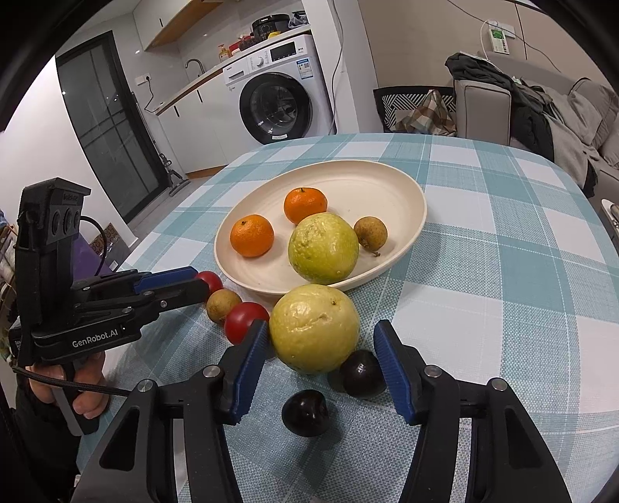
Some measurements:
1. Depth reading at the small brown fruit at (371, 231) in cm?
18.1
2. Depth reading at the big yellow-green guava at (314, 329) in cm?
10.7
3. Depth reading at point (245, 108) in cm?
140.4
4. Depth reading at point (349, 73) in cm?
110.3
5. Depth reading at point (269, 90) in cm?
133.3
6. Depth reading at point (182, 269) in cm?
19.6
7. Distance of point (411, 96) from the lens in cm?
137.1
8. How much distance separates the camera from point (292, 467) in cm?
9.9
